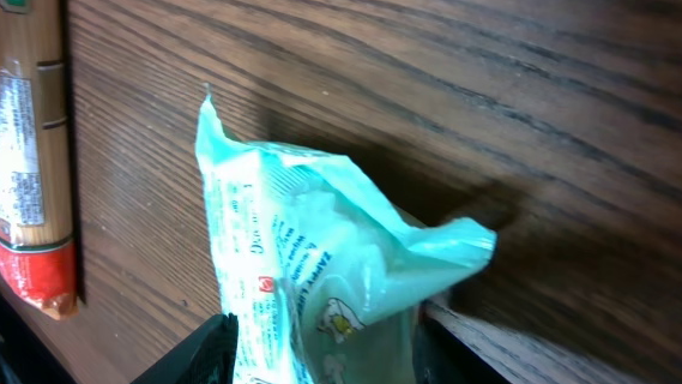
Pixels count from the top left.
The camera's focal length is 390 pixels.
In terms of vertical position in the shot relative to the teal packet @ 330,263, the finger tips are further down.
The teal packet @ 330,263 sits 2.3cm from the gripper's fingertips.
